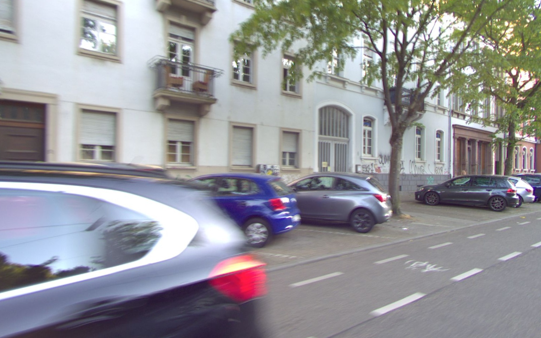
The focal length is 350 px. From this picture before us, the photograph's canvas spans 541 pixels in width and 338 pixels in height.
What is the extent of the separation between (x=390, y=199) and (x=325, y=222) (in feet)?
6.33

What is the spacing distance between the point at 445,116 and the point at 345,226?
17888 mm

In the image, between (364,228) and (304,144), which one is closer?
(364,228)

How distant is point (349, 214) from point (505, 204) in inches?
384

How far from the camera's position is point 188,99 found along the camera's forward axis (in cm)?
1144

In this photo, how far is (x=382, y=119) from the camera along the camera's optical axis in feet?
62.7

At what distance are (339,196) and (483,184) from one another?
30.9 ft

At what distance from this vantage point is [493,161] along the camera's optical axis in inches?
1138

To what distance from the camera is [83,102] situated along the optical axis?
10121mm

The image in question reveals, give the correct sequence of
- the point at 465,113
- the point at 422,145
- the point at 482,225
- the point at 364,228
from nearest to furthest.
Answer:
the point at 364,228
the point at 482,225
the point at 422,145
the point at 465,113

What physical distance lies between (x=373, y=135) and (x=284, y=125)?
651 centimetres

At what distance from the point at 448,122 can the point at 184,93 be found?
1916 cm

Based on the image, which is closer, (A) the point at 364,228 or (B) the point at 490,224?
(A) the point at 364,228

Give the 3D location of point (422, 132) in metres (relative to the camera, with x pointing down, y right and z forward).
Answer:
(-2.25, 9.72, 22.27)

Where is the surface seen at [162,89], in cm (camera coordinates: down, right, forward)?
(-252, -351, 1156)

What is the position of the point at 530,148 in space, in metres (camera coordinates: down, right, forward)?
(-1.95, 26.14, 35.00)

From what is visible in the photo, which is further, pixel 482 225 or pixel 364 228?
pixel 482 225

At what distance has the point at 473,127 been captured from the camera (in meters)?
26.1

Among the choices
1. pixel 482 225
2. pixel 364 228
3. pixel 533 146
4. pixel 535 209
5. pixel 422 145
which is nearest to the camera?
pixel 364 228

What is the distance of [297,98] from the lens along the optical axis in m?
15.2

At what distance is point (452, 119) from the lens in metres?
24.3

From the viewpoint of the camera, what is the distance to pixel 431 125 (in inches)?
888

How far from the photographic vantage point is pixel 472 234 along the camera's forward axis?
9.24 metres
